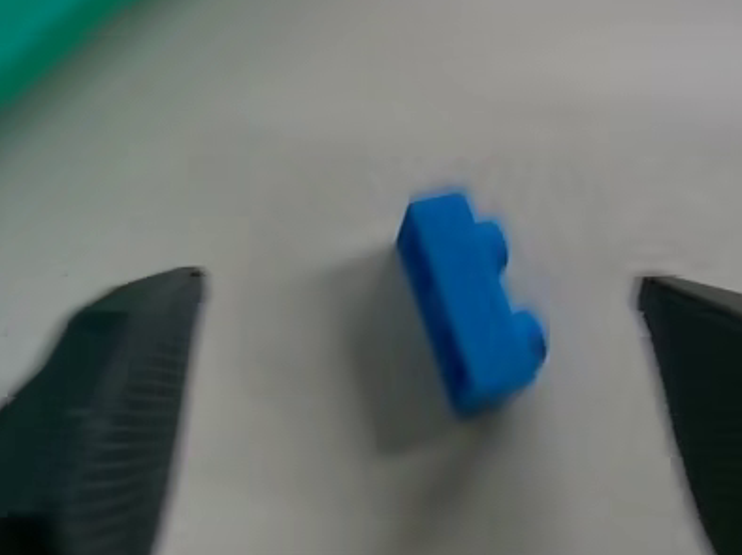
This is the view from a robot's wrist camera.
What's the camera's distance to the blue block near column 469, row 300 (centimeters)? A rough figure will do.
Looks like 11 cm.
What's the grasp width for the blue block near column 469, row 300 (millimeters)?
Approximately 14 mm.
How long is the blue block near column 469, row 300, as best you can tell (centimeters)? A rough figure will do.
3 cm, roughly.
